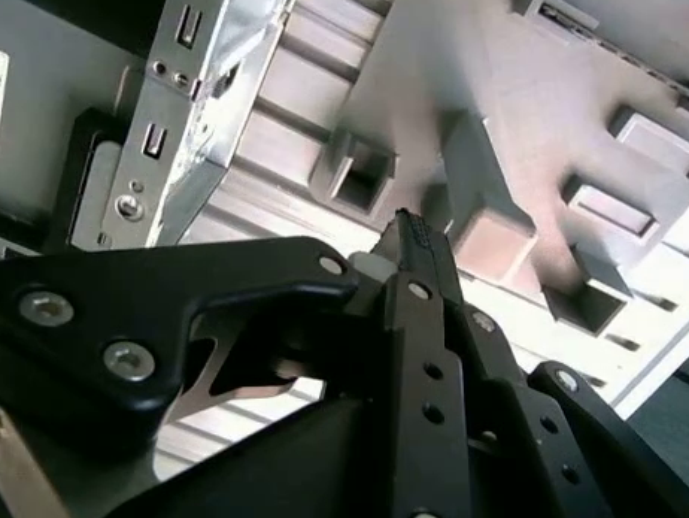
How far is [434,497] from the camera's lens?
0.069 metres

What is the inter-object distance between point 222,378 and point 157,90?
109mm

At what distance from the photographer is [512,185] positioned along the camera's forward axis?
1.182 ft

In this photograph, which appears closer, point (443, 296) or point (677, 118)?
point (443, 296)

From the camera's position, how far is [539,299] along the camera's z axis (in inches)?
15.79

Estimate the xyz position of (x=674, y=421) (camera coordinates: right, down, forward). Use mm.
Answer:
(843, 414, 1443)

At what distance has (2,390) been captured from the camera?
75mm

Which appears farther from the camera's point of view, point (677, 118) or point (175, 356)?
point (677, 118)

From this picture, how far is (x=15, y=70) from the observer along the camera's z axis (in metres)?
0.197

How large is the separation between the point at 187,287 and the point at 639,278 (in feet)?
1.226

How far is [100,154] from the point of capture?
0.646 ft

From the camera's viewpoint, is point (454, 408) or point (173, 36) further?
point (173, 36)

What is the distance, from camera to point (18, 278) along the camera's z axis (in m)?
0.081

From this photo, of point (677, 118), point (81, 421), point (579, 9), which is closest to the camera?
point (81, 421)

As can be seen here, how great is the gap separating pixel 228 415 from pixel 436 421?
42.1 centimetres

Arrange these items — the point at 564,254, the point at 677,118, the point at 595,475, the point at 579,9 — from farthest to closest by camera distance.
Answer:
1. the point at 564,254
2. the point at 677,118
3. the point at 579,9
4. the point at 595,475

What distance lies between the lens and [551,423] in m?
0.096

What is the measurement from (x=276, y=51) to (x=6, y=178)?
0.173 meters

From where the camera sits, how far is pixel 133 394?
7.2cm

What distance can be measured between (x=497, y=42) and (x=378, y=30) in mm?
66

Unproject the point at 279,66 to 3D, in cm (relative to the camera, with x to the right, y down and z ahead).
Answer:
(-3.7, -11.0, 34.4)

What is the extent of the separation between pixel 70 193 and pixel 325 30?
18.4 centimetres

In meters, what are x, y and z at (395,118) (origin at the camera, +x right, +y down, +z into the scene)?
(0.030, -0.082, 0.348)
